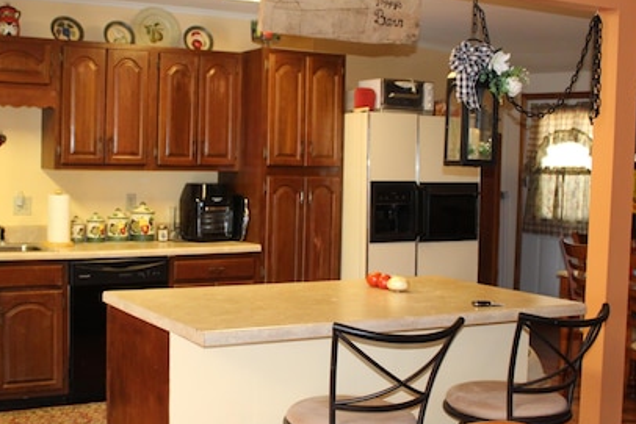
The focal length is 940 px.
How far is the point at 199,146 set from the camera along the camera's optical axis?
589cm

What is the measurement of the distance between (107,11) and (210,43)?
2.34 ft

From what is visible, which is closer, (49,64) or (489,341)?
(489,341)

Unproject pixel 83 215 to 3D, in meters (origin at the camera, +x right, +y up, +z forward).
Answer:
(-1.50, -0.02, 5.92)

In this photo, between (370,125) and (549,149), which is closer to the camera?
(370,125)

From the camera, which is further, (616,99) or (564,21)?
(564,21)

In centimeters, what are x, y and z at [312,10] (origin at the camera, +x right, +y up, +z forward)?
(-2, 72, 339)

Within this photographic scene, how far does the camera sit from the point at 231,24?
20.9ft

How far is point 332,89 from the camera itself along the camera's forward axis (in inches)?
240

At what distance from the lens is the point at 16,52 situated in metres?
5.30

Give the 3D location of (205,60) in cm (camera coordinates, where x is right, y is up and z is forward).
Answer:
(-70, 95, 589)

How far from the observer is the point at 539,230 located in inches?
333

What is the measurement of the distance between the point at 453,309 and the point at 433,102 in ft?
10.4

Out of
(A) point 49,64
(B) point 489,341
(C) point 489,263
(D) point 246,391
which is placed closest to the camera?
(D) point 246,391

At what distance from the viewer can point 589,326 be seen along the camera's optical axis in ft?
10.4

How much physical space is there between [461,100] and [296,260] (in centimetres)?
262

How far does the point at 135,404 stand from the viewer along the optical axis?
324 cm

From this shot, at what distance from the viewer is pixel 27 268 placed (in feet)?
16.9

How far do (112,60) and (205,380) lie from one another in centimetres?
310

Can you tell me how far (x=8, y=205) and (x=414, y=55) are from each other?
3333mm

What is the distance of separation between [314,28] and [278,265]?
2.74m

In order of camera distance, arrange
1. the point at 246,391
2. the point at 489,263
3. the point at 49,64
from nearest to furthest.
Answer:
the point at 246,391 < the point at 49,64 < the point at 489,263

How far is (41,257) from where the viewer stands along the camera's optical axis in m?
5.17
